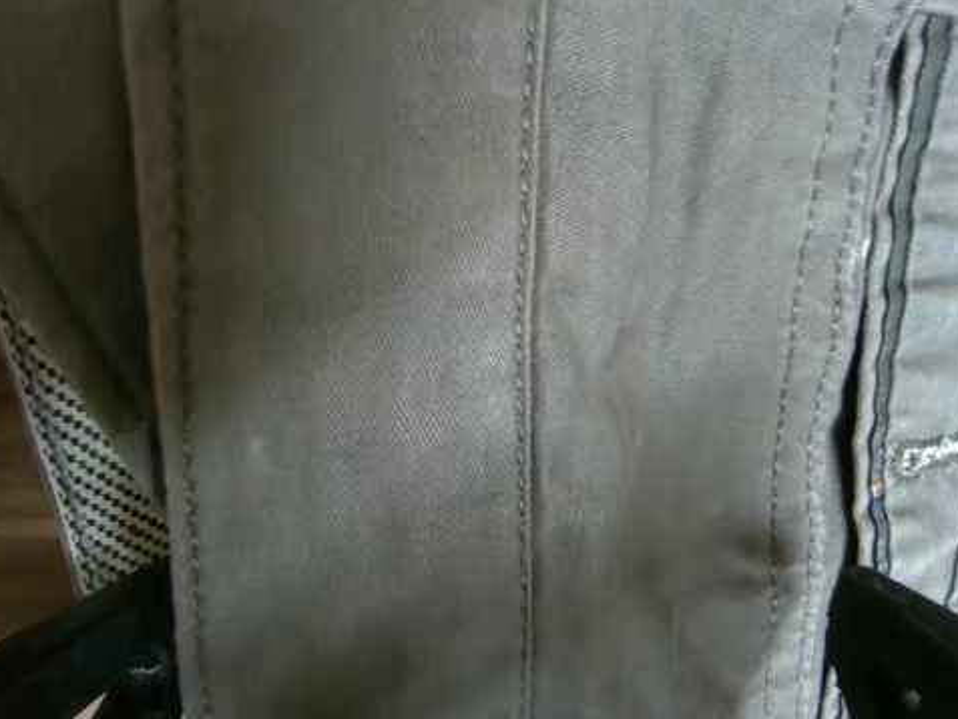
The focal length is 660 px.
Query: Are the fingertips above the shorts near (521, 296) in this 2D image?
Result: No.
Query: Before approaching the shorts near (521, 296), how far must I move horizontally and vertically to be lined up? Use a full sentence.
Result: To center the shorts near (521, 296) on the tool axis, the gripper moves 0.1 centimetres to the right and 4.0 centimetres up.
